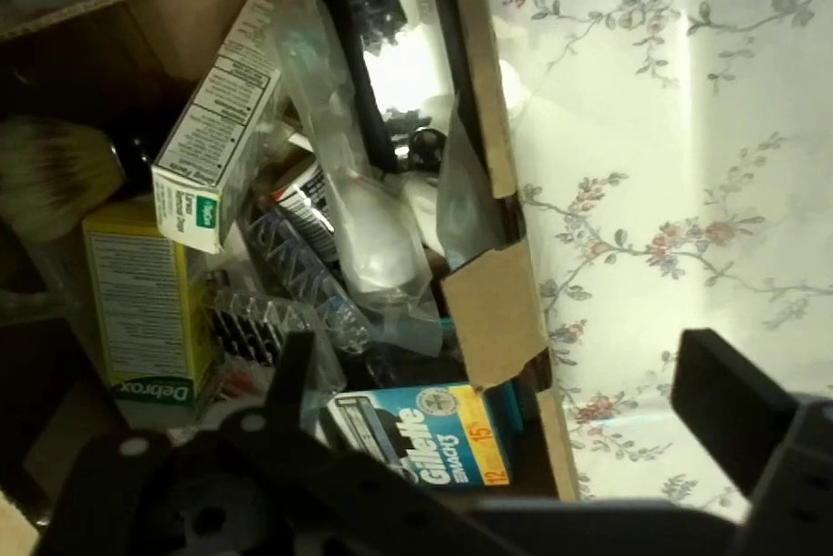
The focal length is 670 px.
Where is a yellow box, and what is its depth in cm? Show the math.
Location: (138, 311)
Edge pixels: (97, 320), (203, 305)
Size in the image = √((203 - 97)² + (320 - 305)²) = 107 px
Real size ≈ 5.3 cm
Distance = focal length · real size / size in the image = 670 · 5.3 / 107 = 33.2 cm
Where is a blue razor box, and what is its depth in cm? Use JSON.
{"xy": [418, 434], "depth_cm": 34.3}
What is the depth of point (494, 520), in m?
0.087
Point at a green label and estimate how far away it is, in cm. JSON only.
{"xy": [207, 213], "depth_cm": 24.1}
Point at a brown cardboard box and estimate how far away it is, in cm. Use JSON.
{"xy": [498, 117], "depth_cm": 21.9}
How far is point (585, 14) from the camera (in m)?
0.286
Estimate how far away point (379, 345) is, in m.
0.324
